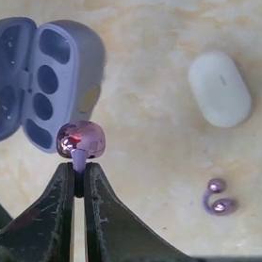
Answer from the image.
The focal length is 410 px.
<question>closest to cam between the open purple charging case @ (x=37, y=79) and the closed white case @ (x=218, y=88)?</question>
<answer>open purple charging case</answer>
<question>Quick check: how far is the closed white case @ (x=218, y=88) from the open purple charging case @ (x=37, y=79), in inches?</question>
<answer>7.6</answer>
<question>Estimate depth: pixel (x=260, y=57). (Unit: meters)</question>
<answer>0.349</answer>
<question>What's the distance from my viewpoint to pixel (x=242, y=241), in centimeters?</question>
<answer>33.2</answer>
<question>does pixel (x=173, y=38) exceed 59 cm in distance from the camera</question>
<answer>no</answer>
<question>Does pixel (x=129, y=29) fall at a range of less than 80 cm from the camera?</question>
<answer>yes</answer>
